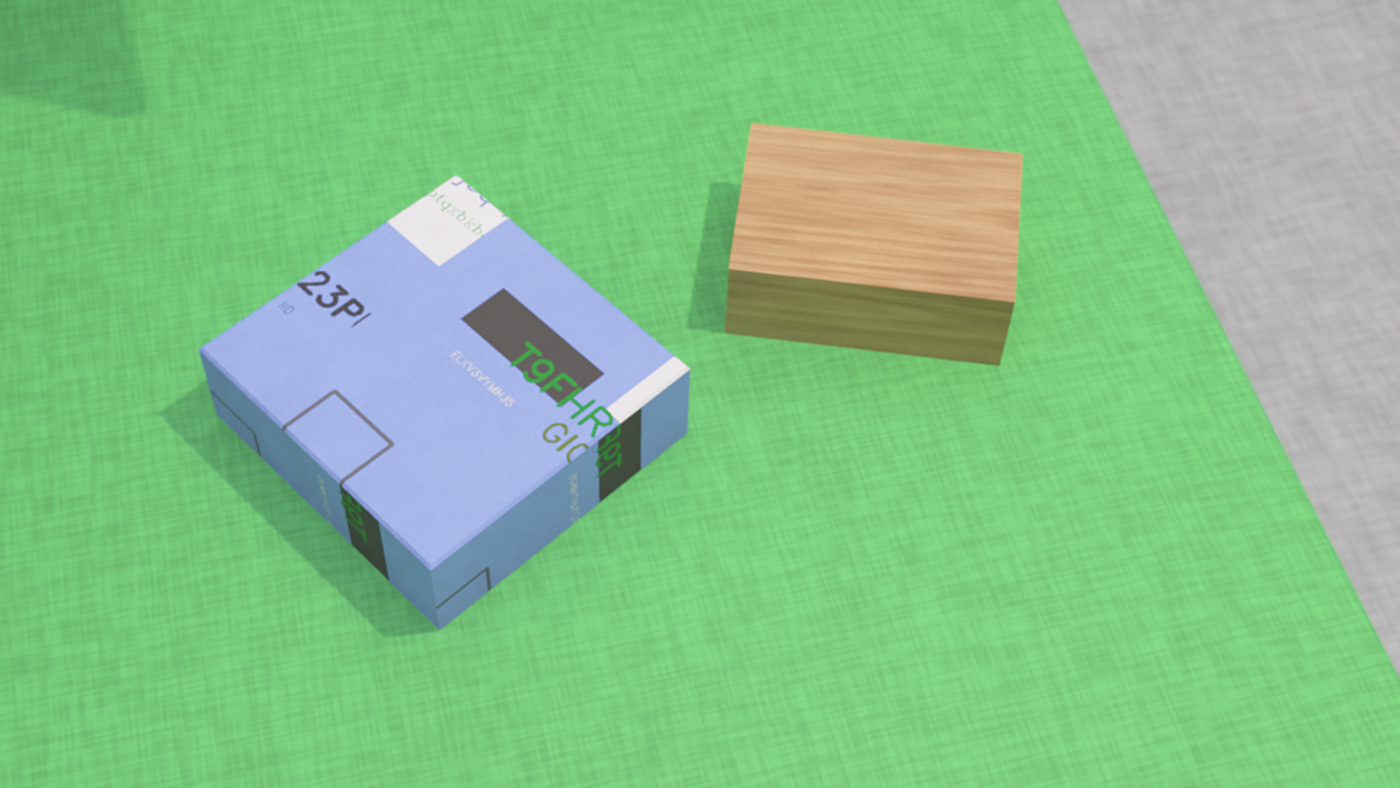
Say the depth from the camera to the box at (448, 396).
495 mm.

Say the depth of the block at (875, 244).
529 mm.

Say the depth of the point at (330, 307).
510 mm.

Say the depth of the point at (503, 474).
482 mm.

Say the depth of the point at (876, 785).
470 mm.

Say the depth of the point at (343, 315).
508 mm.

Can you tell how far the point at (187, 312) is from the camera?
544 mm.

